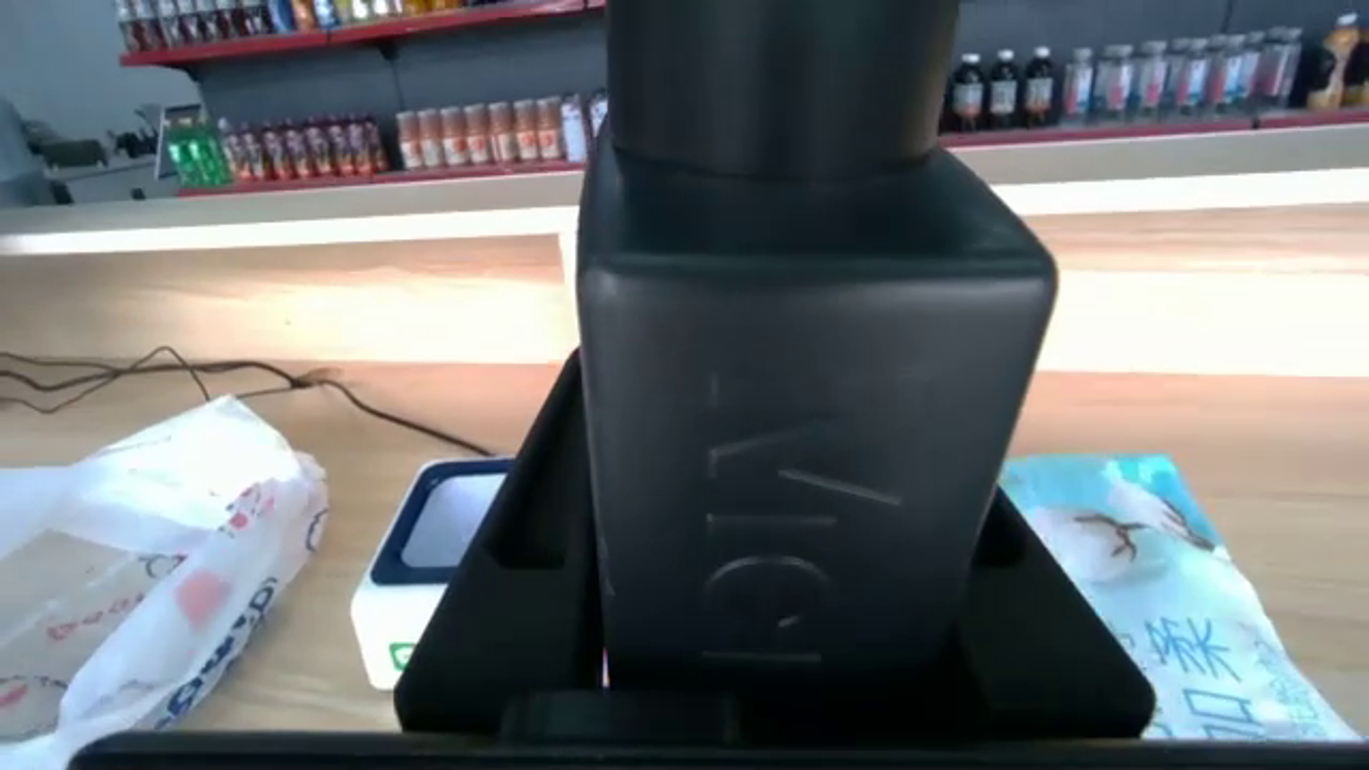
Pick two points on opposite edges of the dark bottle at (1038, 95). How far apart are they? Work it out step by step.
Actual size ~ 16.8 cm
Edge pixels: (1038, 48), (1038, 125)
Apparent size = 125 - 48 = 77 px
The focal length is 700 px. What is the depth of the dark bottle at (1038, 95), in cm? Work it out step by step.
Depth = focal length * actual size / apparent size = 700 * 16.8 / 77 = 152.7 cm
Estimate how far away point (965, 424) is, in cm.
5.9
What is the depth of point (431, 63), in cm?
207.6
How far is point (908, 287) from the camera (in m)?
0.053
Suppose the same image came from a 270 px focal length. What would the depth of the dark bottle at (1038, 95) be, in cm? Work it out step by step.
Depth = focal length * actual size / apparent size = 270 * 16.8 / 77 = 58.9 cm
